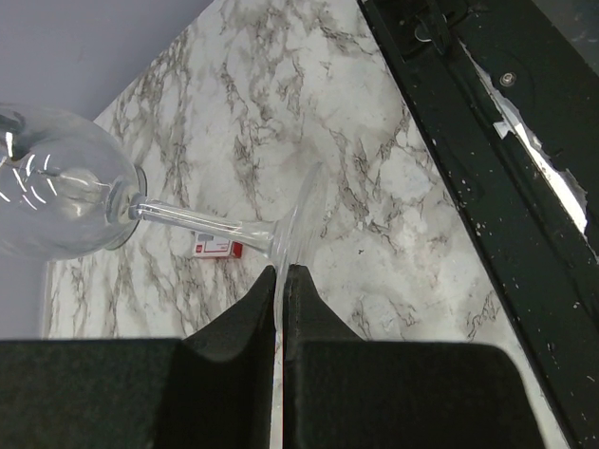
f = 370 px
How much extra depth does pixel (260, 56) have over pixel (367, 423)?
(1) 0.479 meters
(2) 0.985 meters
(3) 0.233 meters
1
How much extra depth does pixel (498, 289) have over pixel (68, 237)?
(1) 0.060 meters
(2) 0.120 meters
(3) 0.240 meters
2
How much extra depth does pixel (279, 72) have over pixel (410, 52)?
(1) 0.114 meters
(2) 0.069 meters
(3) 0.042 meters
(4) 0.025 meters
1
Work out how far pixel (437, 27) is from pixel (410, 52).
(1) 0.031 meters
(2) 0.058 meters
1
